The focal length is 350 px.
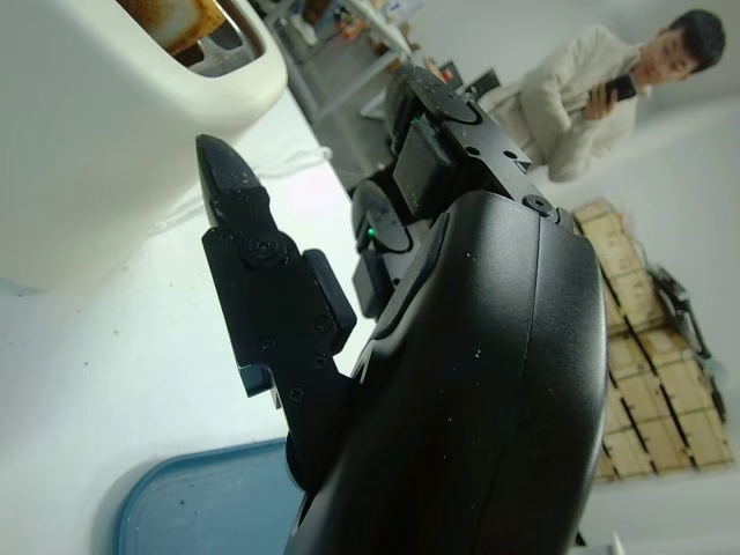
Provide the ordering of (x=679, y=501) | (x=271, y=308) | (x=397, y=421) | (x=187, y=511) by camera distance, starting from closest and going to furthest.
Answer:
(x=397, y=421), (x=271, y=308), (x=187, y=511), (x=679, y=501)

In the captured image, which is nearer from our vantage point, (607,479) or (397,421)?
(397,421)

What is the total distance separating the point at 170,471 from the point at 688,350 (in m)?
3.230

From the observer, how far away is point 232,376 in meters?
0.266

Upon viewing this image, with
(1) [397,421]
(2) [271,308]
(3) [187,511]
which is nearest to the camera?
(1) [397,421]

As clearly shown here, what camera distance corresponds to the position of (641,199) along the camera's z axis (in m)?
2.575

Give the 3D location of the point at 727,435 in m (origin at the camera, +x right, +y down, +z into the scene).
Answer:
(2.536, 1.118, 2.260)

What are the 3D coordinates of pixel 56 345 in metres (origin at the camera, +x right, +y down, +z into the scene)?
(-0.165, 0.040, 0.188)

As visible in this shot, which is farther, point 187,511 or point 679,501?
point 679,501

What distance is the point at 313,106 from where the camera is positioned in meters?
2.452

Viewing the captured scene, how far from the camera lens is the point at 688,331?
2378 mm

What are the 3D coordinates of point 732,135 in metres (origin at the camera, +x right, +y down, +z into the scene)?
(2.595, -0.939, 2.292)

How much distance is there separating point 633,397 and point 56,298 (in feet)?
10.860

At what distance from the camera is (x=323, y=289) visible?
8.0cm

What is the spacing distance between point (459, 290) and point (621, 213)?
10.307 feet

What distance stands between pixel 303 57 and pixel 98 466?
2926 millimetres

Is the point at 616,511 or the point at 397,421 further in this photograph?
the point at 616,511

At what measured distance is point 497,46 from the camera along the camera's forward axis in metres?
2.797

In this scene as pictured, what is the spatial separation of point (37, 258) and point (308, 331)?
17.9cm

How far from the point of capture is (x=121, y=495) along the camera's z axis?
0.181m

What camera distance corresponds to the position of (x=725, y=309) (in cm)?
238.9

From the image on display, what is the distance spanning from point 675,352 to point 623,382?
1.288ft

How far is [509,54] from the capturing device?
9.107 ft
